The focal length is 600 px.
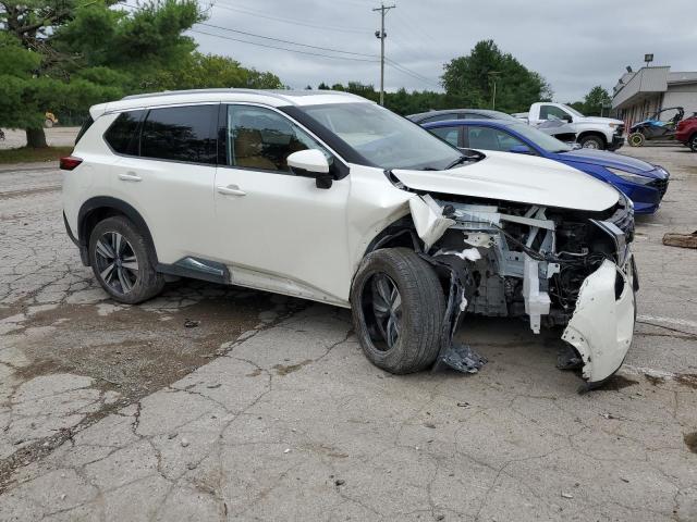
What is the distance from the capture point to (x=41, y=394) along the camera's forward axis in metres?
3.66

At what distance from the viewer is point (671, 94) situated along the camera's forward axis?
41375mm

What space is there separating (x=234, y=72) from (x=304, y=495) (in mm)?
64848

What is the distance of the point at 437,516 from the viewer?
8.13 feet

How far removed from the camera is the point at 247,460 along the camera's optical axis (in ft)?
9.56

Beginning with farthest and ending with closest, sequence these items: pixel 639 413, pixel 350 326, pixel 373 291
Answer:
pixel 350 326 > pixel 373 291 > pixel 639 413

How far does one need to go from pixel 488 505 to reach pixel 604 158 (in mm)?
6879

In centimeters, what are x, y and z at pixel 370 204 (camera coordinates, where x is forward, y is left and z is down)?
(376, -14, -35)

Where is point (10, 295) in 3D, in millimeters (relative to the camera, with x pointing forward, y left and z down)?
(5574, 3145, 319)

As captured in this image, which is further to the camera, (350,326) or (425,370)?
(350,326)

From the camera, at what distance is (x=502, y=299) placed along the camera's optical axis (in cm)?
370

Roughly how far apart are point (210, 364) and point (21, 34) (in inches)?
841

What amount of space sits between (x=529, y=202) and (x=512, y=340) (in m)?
1.26

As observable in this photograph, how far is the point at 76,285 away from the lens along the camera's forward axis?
5887 millimetres

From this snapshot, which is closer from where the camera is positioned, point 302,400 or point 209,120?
point 302,400

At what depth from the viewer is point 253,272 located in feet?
14.8

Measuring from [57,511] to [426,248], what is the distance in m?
2.34

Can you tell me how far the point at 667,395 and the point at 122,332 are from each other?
3801mm

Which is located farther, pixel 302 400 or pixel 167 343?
pixel 167 343

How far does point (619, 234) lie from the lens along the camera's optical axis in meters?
3.52

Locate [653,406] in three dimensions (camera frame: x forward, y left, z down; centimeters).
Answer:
(333, -170, 81)

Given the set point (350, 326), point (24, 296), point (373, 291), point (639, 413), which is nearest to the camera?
point (639, 413)

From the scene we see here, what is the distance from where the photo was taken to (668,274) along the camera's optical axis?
5.93 metres
